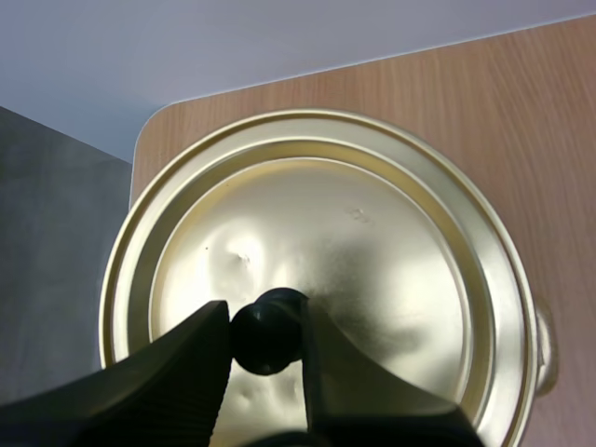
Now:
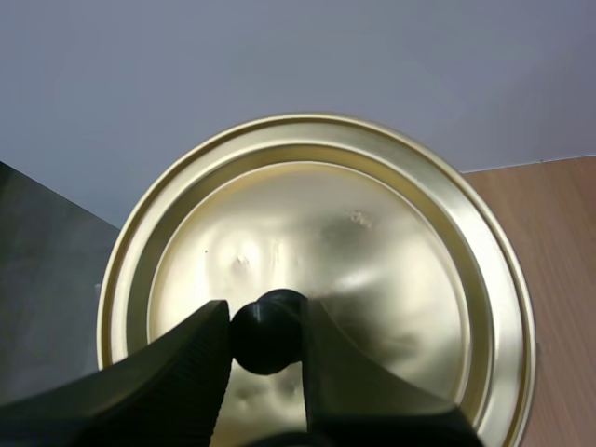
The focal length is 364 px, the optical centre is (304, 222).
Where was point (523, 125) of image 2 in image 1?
out of view
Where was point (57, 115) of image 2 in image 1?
out of view
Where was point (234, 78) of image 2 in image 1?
out of view
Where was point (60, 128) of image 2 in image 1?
out of view
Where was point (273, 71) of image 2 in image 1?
out of view
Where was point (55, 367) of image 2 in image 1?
[71, 285]
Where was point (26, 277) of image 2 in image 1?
[26, 195]
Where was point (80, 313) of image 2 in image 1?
[86, 231]
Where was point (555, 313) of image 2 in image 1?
out of view
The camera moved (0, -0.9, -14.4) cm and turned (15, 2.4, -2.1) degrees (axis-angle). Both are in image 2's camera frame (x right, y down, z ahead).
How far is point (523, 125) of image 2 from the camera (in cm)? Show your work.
Same point in image 1: out of view, so can't triangulate
Depth ≈ 36.8 cm
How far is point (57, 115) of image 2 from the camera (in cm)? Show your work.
Same point in image 1: out of view, so can't triangulate
Depth ≈ 33.5 cm
